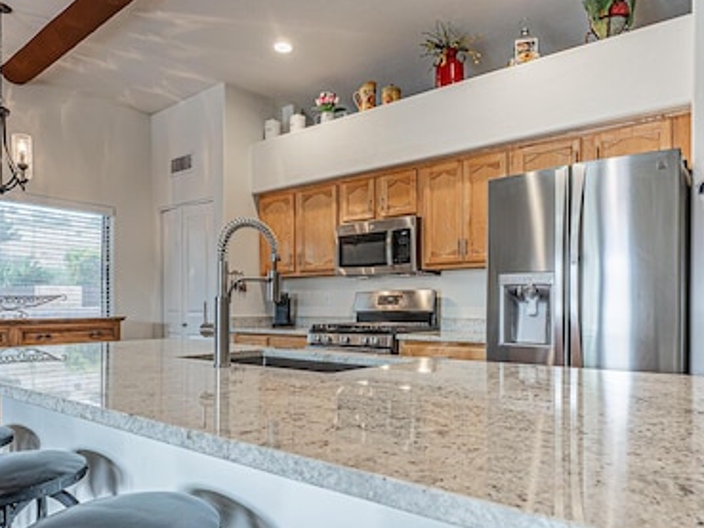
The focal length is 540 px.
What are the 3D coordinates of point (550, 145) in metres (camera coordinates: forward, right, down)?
(3.37, 1.24, -0.72)

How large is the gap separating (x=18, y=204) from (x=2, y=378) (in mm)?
3838

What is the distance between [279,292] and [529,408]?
3.26 ft

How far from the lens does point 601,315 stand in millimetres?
2575

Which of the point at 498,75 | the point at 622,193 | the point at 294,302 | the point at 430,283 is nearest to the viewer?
the point at 622,193

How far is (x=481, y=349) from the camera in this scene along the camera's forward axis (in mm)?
3274

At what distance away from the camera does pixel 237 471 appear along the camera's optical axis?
1.18m

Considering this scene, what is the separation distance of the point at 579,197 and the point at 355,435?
7.63ft

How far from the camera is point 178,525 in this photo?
3.38ft

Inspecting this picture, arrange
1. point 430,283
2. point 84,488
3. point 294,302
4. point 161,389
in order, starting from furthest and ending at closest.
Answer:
1. point 294,302
2. point 430,283
3. point 84,488
4. point 161,389

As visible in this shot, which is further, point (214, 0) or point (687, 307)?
point (214, 0)

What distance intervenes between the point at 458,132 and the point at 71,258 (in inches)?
140

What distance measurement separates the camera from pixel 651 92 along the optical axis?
2.88 m

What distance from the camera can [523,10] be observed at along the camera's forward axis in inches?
140

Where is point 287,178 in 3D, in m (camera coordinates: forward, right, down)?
(4.77, -0.54, -0.71)

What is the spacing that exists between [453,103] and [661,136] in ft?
4.47

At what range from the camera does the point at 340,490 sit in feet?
2.03

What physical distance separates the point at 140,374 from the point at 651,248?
224 centimetres

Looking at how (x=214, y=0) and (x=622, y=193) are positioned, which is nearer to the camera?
(x=622, y=193)

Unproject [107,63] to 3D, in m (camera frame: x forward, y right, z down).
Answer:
(4.48, -1.88, -1.52)

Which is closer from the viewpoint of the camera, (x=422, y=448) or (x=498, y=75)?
(x=422, y=448)

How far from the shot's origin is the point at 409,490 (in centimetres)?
55

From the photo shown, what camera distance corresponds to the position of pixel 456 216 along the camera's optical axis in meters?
3.81
